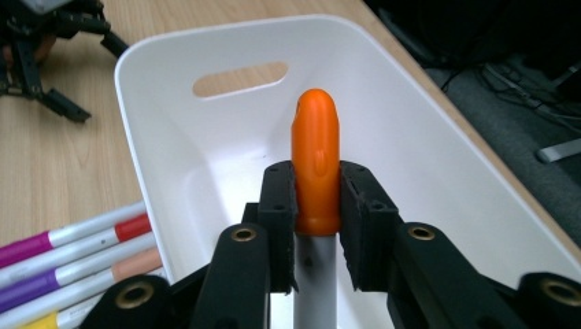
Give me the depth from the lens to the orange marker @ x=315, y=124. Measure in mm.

105 mm.

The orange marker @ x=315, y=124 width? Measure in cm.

1.7 cm.

